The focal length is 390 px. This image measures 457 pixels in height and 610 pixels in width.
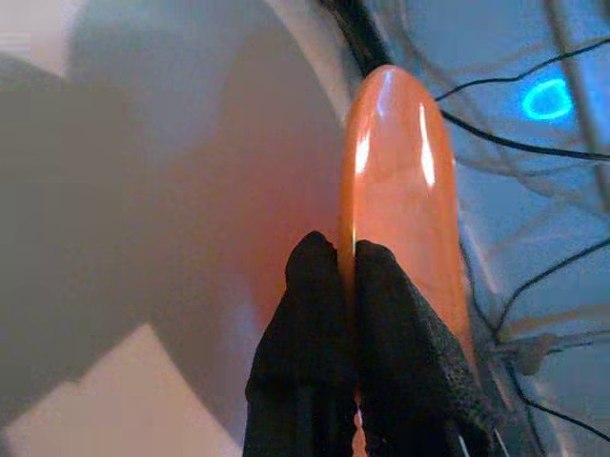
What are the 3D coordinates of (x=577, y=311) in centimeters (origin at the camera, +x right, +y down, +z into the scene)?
(38.8, 11.2, 55.1)

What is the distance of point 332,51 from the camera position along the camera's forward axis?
1.149 feet

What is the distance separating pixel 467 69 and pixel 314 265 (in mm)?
453

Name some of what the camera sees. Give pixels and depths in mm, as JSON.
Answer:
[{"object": "plate", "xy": [400, 218], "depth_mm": 181}]

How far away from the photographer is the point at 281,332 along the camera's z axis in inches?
2.62

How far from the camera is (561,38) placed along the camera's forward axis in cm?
40.4

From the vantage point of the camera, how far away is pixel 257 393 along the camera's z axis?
0.06 meters

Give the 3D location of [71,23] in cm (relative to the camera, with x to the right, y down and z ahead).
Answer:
(-6.9, -6.1, 10.9)

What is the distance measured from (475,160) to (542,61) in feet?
0.43

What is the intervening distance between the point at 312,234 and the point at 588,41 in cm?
46.7

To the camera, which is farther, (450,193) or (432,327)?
(450,193)

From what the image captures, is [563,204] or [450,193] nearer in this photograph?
[450,193]

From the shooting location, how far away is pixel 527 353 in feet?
1.70

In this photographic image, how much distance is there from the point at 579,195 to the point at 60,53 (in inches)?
21.83

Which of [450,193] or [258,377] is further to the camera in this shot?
[450,193]

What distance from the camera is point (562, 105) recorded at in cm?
43.3

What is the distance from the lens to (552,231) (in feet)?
1.67

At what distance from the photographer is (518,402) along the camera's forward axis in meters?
0.63
